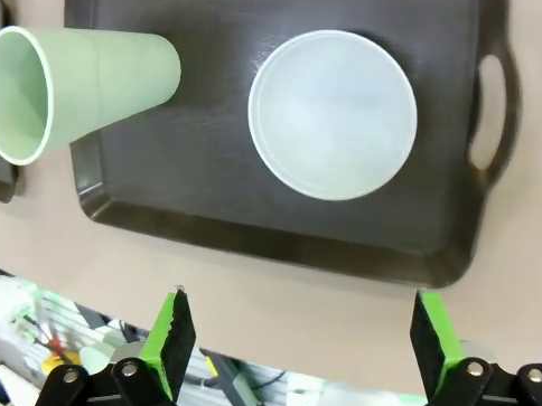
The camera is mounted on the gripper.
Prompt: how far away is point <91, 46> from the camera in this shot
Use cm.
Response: Approximately 23.0 cm.

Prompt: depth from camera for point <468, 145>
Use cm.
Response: Approximately 28.2 cm.

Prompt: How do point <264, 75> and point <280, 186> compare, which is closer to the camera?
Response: Point <264, 75>.

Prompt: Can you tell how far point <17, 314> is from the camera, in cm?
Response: Approximately 77.8 cm.

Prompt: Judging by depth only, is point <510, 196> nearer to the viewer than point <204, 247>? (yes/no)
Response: Yes.

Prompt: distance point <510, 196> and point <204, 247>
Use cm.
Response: Approximately 27.1 cm.

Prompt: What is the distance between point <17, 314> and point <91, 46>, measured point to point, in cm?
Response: Approximately 79.9 cm.

